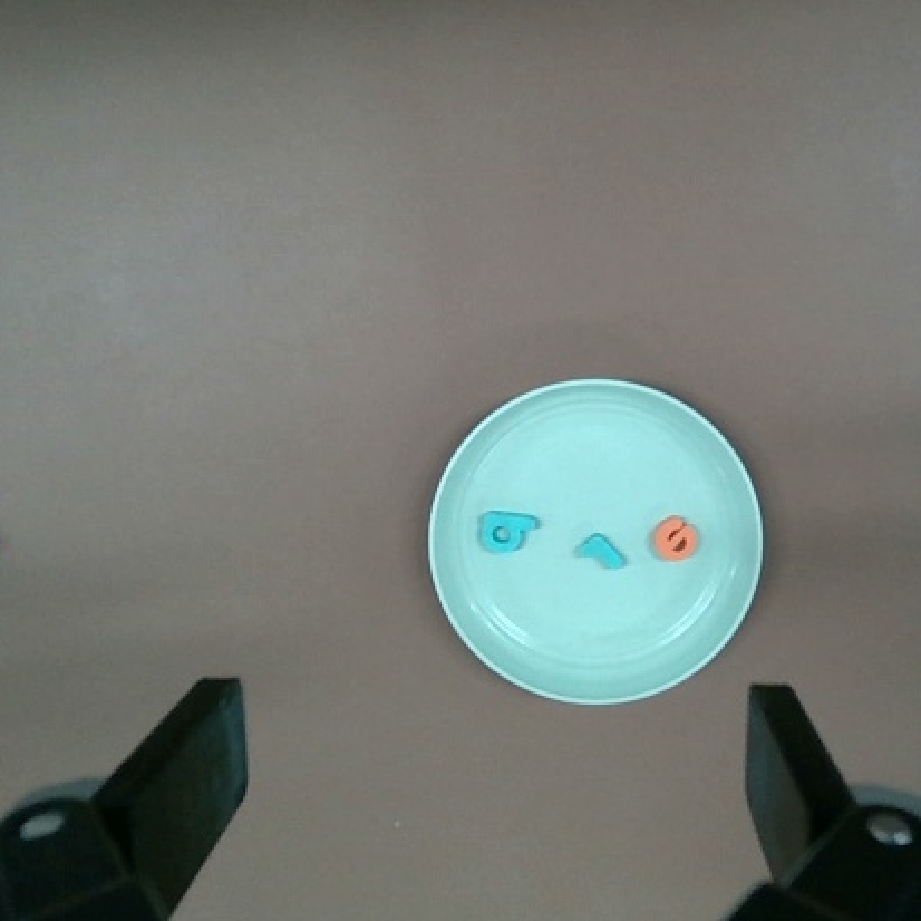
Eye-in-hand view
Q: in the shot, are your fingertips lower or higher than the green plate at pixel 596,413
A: In the shot, the fingertips appear lower than the green plate at pixel 596,413.
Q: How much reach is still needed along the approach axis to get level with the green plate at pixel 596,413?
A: 36.7 centimetres in the pointing direction.
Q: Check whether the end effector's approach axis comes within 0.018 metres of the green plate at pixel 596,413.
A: no
